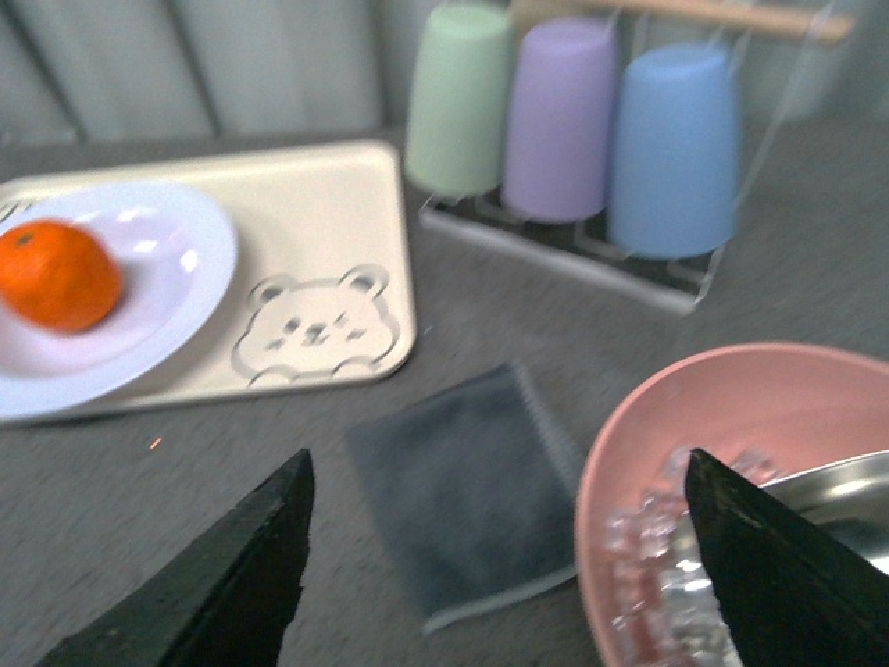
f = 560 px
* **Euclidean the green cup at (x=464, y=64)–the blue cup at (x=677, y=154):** 14.1 cm
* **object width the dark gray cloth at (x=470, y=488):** 12.2 cm
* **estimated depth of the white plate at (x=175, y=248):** 46.7 cm
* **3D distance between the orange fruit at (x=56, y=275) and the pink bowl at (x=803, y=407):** 45.5 cm
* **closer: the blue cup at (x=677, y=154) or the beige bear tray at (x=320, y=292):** the blue cup
